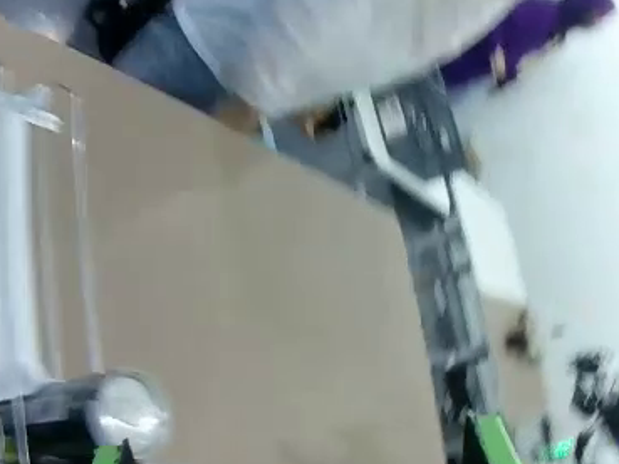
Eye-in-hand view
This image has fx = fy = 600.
Q: how far away is the spot at pixel (292,61) from the spot at pixel (577,52)
I need it in feet. Round it.
A: 15 feet.
Q: From the camera, how far is the spot at pixel (487,114) in feet? Round it.
A: 16 feet.
Q: How far is the spot at pixel (604,265) from where the picture was taken in feet? Round it.
A: 13 feet.
Q: For the spot at pixel (292,61) and the spot at pixel (577,52), whose distance to the camera is larger?
A: The spot at pixel (577,52).
Q: What distance is the spot at pixel (546,230) from the camera at in feet? Round it.
A: 14 feet.
